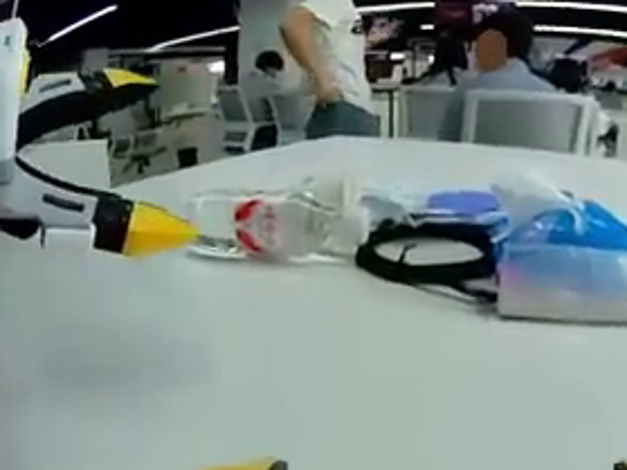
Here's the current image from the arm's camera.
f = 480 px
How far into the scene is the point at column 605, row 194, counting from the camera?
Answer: The depth is 63 centimetres.
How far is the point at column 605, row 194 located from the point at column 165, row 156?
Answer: Estimated: 464 centimetres.
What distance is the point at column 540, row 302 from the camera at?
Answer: 28 centimetres or so.
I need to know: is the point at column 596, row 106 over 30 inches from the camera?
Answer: Yes.
